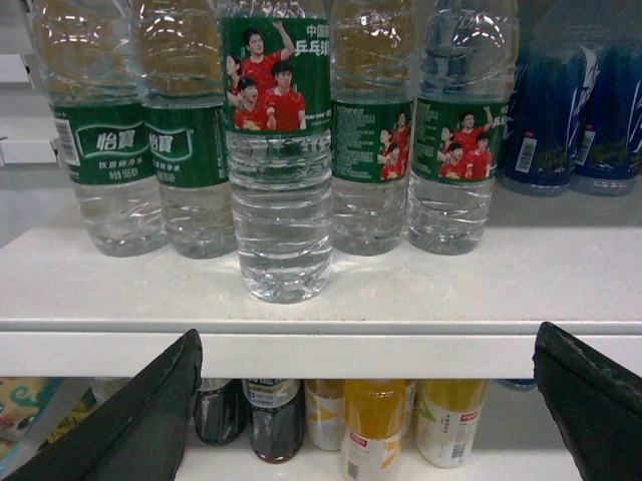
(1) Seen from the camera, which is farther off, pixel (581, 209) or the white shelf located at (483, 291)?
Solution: Pixel (581, 209) sits farther back.
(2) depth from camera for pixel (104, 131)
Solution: Estimated at 10.6 inches.
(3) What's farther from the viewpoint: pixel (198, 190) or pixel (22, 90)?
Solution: Pixel (22, 90), by depth.
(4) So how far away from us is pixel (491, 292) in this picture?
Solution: Maybe 11.0 inches.
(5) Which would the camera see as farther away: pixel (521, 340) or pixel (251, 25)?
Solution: Pixel (521, 340) sits farther back.
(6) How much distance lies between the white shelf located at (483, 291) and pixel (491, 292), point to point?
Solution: It's about 0.2 inches.
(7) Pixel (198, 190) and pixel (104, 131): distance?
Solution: Estimated: 2.8 inches.
